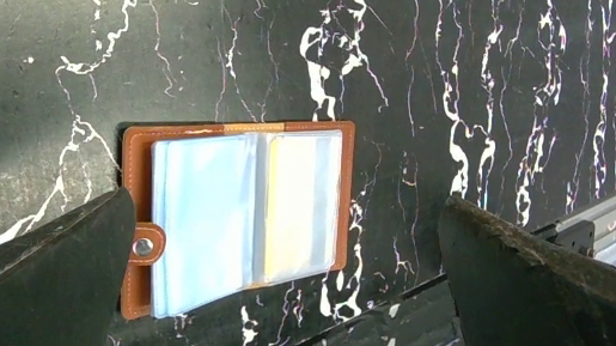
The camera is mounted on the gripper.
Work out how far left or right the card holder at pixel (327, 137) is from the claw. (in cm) Looks like 2.6 centimetres right.
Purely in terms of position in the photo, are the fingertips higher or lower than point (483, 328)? The fingertips are higher in the photo.
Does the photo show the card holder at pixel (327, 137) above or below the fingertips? In the photo, the card holder at pixel (327, 137) is above the fingertips.
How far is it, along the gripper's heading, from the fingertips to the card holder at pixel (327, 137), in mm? About 135 millimetres, forward only.
